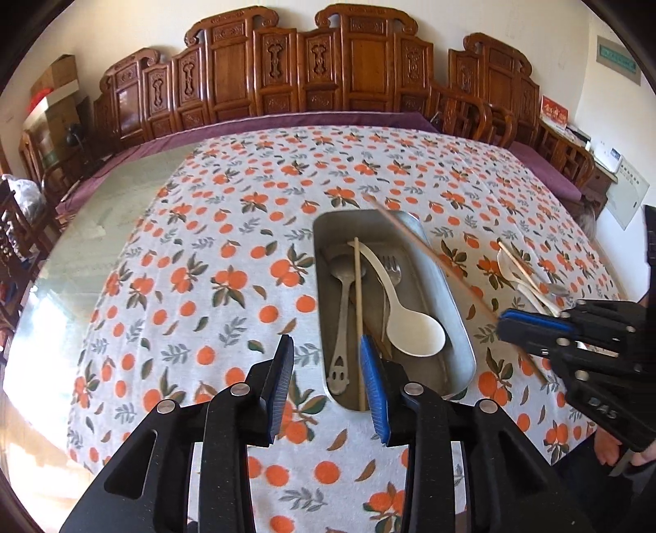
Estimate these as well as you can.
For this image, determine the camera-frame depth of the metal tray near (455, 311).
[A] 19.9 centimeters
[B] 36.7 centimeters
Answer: A
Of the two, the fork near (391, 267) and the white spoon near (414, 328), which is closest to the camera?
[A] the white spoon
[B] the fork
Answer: A
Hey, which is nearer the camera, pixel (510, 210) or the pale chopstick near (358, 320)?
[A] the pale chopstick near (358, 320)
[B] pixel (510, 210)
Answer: A
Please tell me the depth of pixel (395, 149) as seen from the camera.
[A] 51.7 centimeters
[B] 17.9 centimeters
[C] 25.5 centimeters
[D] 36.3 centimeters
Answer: A
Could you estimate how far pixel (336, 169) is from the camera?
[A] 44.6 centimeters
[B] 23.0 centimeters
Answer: A
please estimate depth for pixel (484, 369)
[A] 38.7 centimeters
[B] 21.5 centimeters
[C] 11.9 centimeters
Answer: B
